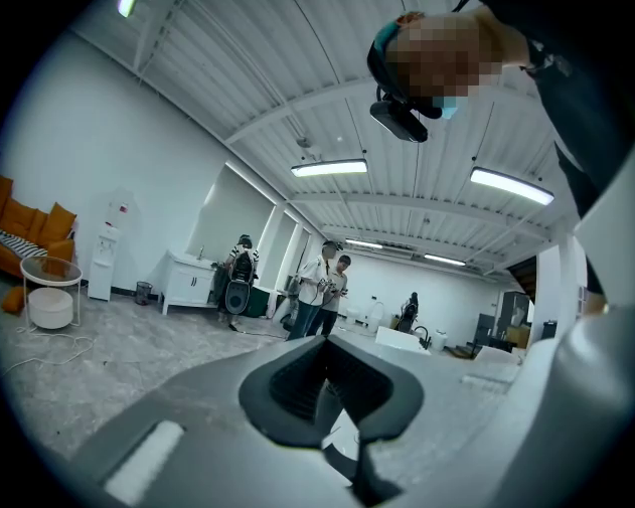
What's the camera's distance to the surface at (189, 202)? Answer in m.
1.84

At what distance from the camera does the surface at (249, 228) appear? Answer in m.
2.96

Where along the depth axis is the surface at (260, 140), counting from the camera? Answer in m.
1.98

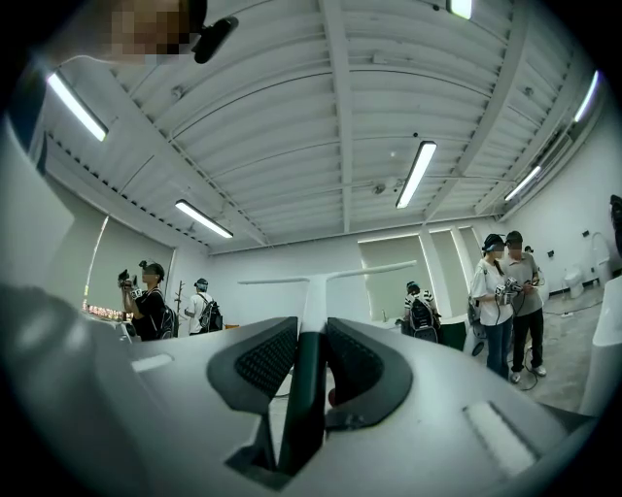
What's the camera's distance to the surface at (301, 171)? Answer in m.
1.74

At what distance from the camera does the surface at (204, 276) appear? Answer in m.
3.34

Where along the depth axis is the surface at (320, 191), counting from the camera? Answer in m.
2.06

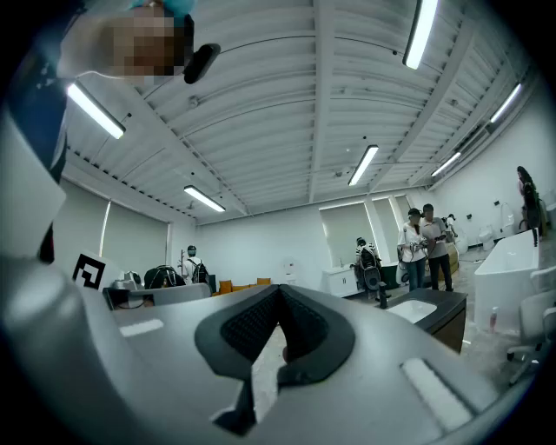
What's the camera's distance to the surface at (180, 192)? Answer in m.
2.43

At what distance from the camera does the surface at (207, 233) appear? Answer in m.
3.87

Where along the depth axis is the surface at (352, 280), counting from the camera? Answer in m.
2.57

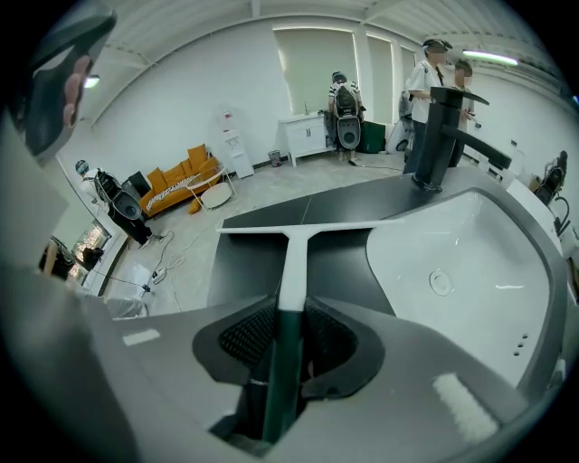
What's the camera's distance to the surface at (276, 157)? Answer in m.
2.26

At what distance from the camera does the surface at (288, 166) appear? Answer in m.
2.24

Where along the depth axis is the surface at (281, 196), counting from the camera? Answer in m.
1.62

